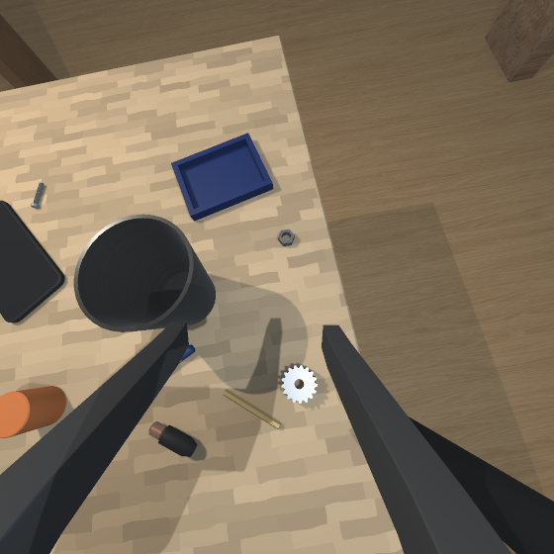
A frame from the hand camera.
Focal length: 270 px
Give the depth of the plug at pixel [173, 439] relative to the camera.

24 cm

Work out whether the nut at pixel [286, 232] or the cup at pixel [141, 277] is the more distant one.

the nut

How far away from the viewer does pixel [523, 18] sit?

120 cm

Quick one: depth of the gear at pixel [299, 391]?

25 cm

